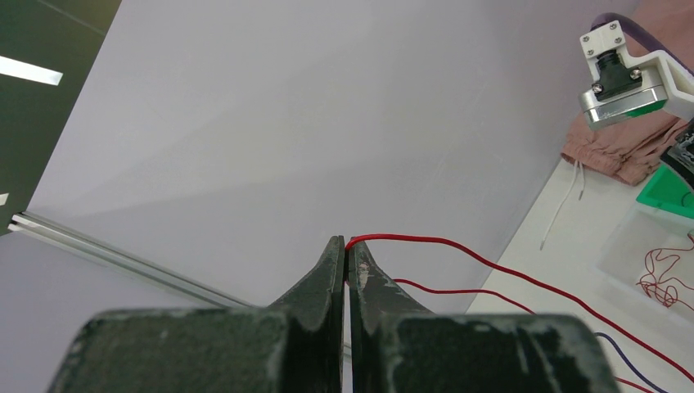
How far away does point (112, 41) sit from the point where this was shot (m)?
0.648 m.
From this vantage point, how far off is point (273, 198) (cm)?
74.5 cm.
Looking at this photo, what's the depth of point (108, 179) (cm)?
69.1 cm.
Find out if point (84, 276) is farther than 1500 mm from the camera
No.
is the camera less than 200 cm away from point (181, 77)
Yes.
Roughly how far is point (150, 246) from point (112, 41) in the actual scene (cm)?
39.8 cm.
